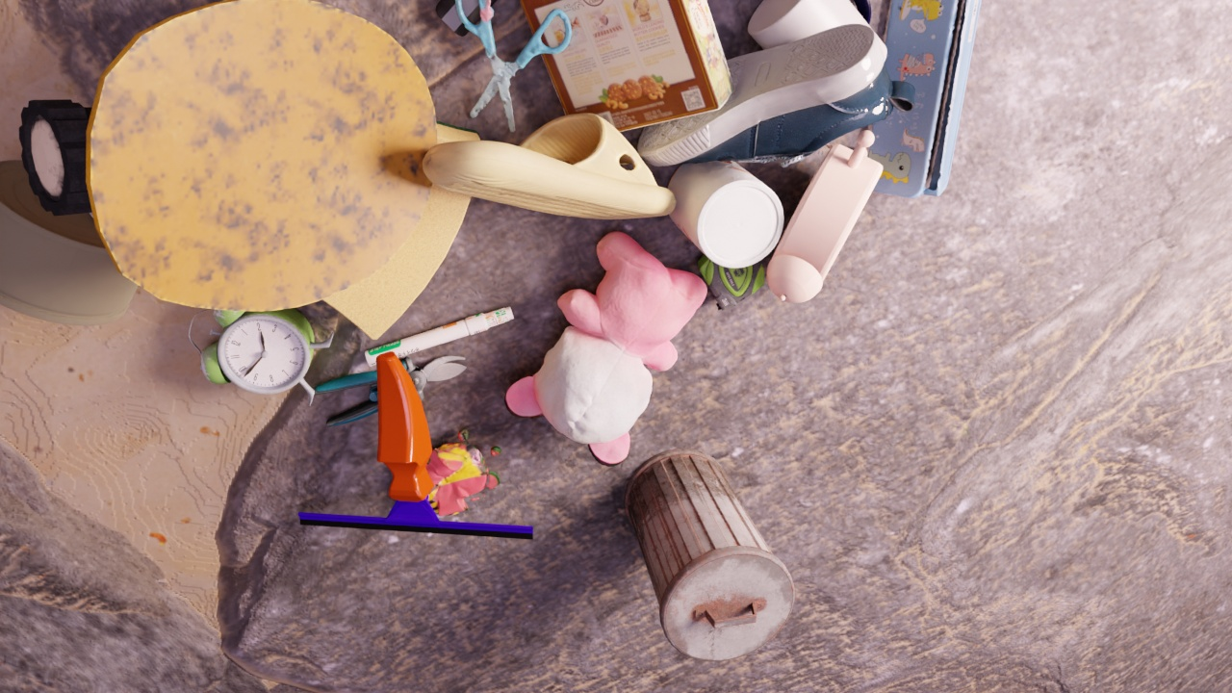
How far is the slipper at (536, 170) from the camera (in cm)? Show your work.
Edge pixels: (422, 167), (648, 167)
Actual size across the view ≈ 18.7 cm
Size in the image = 648 - 422 = 226 px
Focal length ≈ 880 px
Distance from the camera = focal length * actual size / size in the image = 880 * 18.7 / 226 = 72.8 cm
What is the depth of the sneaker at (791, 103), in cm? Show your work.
Edge pixels: (649, 164), (912, 85)
Actual size across the view ≈ 23.7 cm
Size in the image = sqrt((912 - 649)^2 + (164 - 85)^2) = 275 px
Distance from the camera = focal length * actual size / size in the image = 880 * 23.7 / 275 = 75.8 cm
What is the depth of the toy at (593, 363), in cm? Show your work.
Edge pixels: (659, 260), (562, 434)
Actual size across the view ≈ 19.5 cm
Size in the image = sqrt((659 - 562)^2 + (434 - 260)^2) = 199 px
Distance from the camera = focal length * actual size / size in the image = 880 * 19.5 / 199 = 86.2 cm
